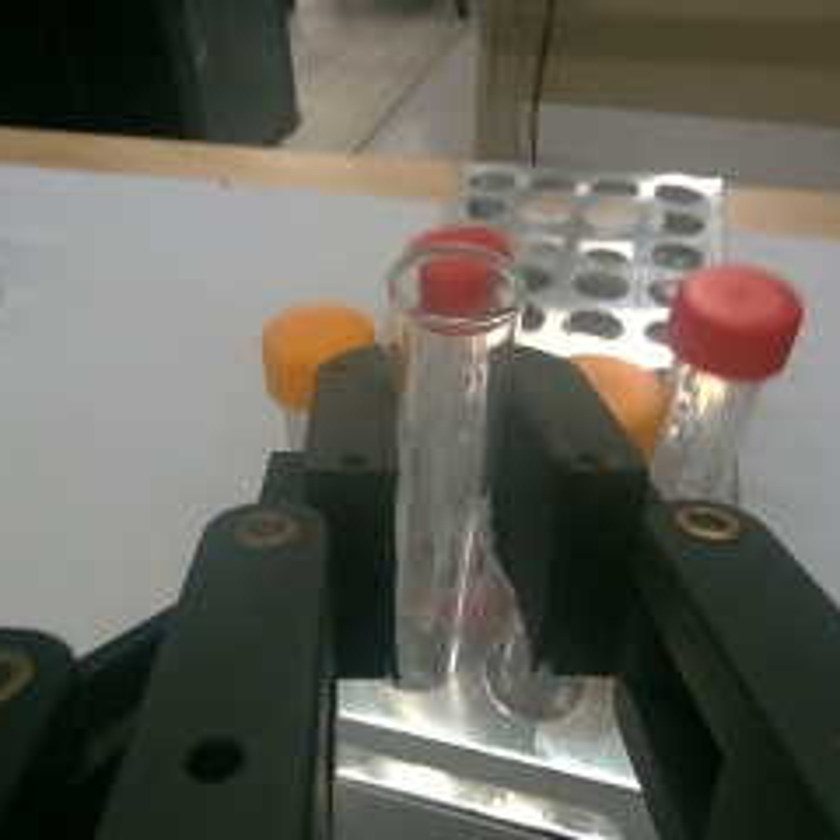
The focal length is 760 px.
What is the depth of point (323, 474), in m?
0.079
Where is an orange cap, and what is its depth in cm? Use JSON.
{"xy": [313, 330], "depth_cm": 13.8}
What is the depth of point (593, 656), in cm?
8.5
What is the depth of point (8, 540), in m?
0.271
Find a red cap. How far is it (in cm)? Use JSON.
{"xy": [736, 306], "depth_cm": 12.9}
